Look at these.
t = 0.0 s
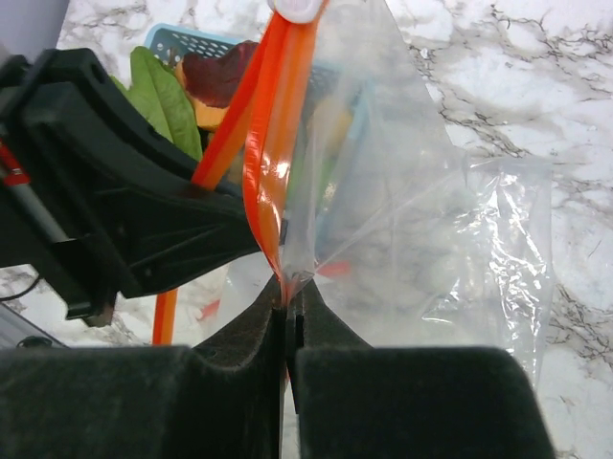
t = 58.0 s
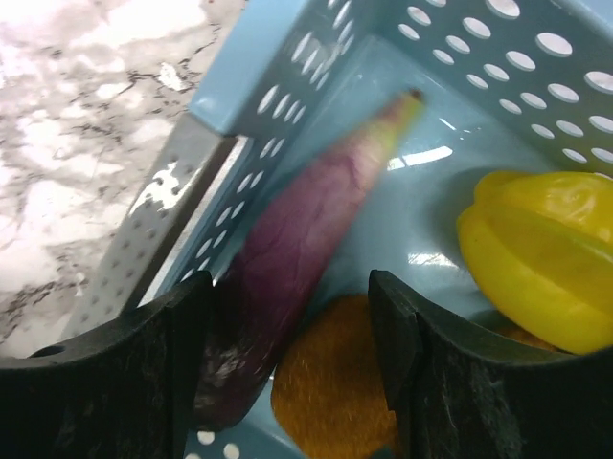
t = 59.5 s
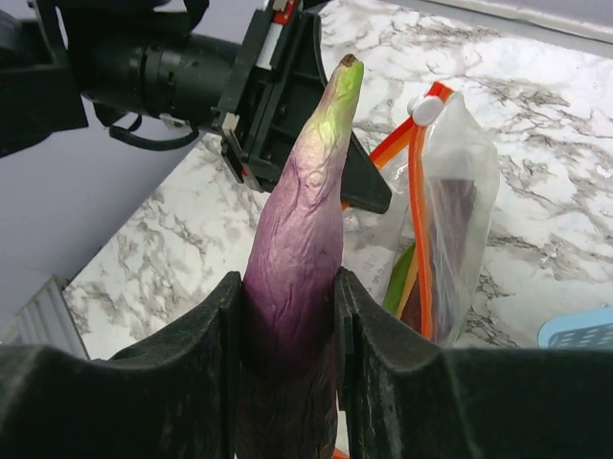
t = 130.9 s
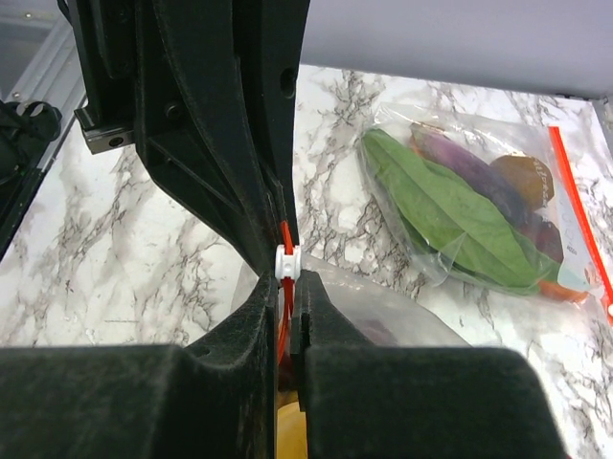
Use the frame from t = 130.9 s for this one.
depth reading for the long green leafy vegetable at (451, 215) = 0.357 meters
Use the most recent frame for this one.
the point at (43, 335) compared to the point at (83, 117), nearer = the point at (83, 117)
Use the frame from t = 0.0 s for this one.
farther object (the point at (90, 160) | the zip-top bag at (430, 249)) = the zip-top bag at (430, 249)
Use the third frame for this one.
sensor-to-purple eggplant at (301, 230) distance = 0.121 meters
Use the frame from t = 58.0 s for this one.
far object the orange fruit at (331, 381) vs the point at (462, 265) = the point at (462, 265)
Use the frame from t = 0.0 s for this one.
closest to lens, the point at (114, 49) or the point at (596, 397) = the point at (596, 397)
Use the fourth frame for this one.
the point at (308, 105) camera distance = 0.506 meters
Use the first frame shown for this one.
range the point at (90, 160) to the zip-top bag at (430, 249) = 0.360 meters
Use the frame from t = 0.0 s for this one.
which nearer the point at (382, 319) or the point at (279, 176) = the point at (279, 176)
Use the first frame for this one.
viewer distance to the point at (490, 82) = 0.407 meters
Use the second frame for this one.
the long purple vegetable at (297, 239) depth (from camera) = 0.138 meters
